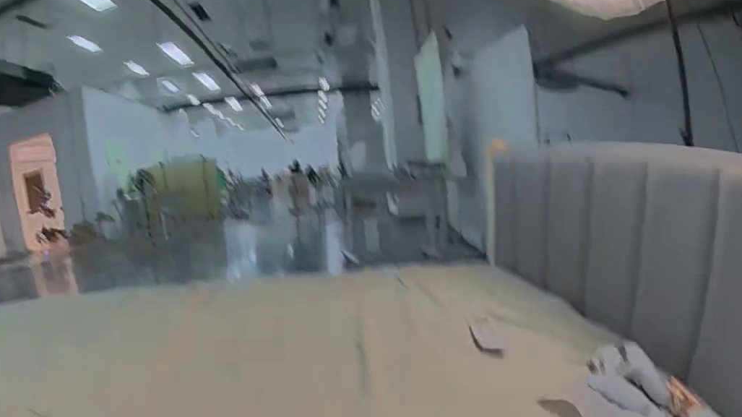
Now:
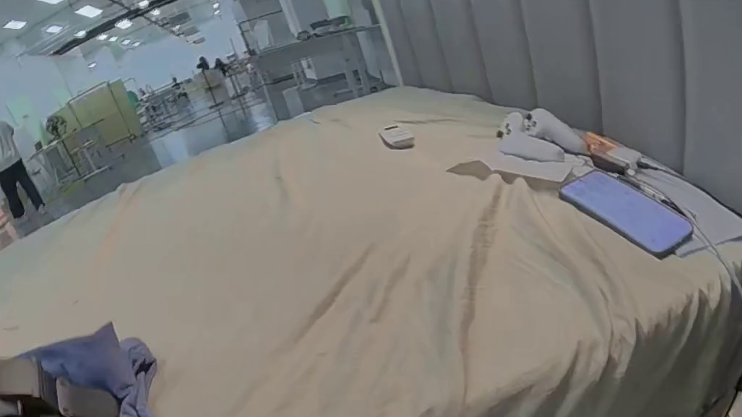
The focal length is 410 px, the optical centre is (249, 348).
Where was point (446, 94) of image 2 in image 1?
[538, 289]
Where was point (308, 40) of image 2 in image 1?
[402, 177]
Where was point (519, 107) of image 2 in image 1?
[612, 331]
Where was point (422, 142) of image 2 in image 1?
[512, 352]
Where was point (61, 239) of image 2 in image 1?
[118, 320]
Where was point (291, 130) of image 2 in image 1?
[377, 285]
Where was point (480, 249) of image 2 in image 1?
out of view
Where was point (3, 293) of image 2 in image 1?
[44, 357]
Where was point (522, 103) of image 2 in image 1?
[615, 326]
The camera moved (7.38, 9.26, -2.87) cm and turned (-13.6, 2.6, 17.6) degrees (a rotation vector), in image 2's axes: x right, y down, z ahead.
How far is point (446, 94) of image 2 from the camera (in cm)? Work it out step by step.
Same point in image 1: (538, 289)
Lens distortion: too large to triangulate
Depth by eye ≈ 80.1 cm
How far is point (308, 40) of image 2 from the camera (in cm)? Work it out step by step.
Same point in image 1: (402, 177)
Lens distortion: too large to triangulate
Depth by eye ≈ 262.1 cm
